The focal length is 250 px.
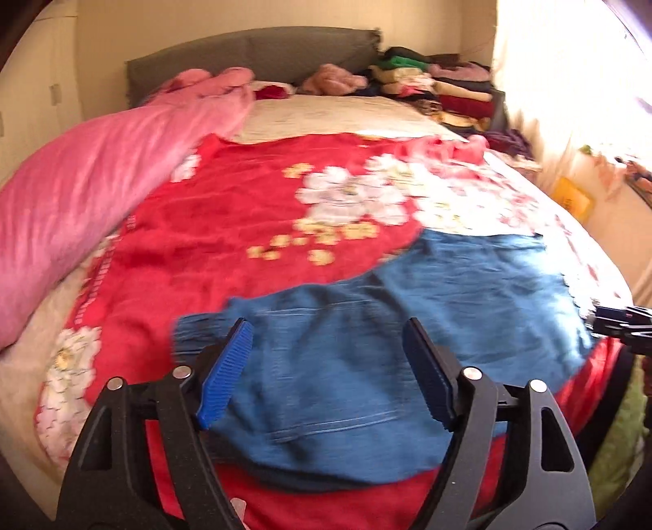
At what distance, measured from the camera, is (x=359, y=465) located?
119mm

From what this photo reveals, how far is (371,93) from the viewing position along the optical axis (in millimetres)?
1428

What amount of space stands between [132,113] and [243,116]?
0.522 metres

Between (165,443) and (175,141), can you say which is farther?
(175,141)

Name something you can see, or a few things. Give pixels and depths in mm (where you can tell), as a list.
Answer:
- grey headboard (261,53): 1373 mm
- pink quilt (82,196)
- elastic waistband (196,330): 149 mm

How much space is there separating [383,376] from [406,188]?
0.314 m

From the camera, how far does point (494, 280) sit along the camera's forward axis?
0.238m

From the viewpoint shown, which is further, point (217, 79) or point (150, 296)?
point (217, 79)

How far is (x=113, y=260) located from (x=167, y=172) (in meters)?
0.248

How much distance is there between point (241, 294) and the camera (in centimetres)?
23.9

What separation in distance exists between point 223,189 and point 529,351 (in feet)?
1.444

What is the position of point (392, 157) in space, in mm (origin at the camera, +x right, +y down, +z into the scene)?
(136, -210, 470)

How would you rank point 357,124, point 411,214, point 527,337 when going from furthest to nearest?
1. point 357,124
2. point 411,214
3. point 527,337

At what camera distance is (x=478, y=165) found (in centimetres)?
52.3

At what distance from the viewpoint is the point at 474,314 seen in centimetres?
21.0

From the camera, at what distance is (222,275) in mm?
257

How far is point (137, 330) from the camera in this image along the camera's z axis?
0.189 meters

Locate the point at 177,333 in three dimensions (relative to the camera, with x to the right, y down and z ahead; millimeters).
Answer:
(-103, 51, 148)
